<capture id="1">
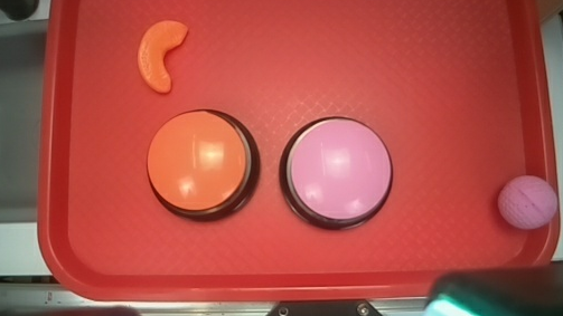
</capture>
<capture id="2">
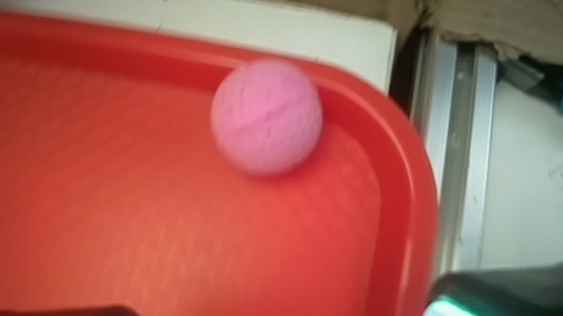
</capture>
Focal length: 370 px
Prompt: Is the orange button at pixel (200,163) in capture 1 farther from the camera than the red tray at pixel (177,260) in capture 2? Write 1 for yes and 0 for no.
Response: 1

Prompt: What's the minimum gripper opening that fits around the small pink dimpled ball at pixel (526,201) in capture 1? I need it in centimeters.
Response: 4.3 cm.

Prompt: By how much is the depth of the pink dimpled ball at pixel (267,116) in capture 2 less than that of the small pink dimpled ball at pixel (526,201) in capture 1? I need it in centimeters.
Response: 14.3 cm.

